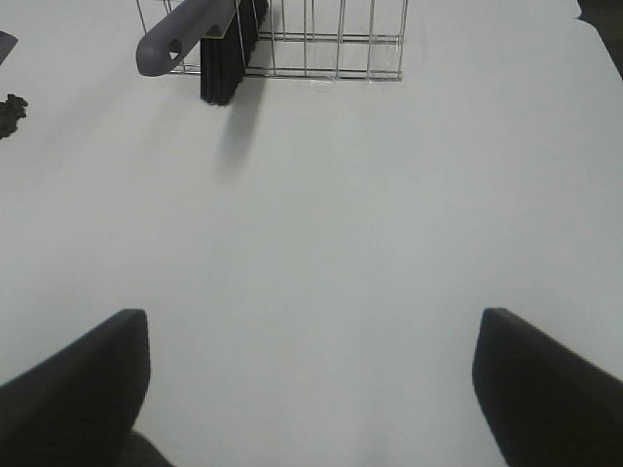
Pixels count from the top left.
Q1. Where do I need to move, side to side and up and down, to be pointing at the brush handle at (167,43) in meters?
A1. left: 0.105; up: 0.062

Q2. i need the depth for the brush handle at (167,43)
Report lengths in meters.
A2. 0.381

